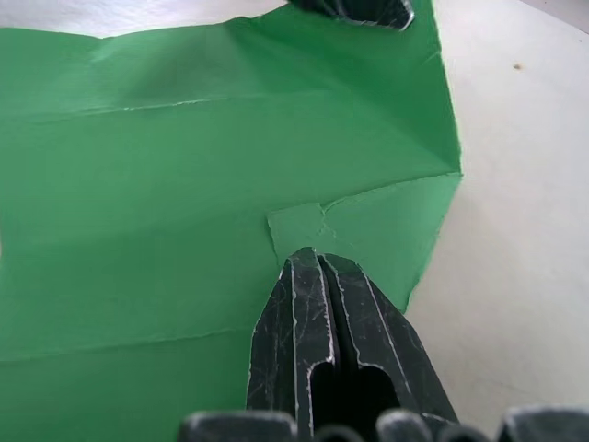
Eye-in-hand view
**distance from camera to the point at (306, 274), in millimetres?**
Somewhere near 75 millimetres.

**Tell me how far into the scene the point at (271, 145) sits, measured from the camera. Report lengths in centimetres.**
It's roughly 13 centimetres from the lens.

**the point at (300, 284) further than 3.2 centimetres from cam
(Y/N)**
Y

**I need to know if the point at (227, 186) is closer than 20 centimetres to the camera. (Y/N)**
Y

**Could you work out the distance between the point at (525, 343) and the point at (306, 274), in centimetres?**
Approximately 8 centimetres.

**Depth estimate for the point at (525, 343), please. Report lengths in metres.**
0.11 metres.

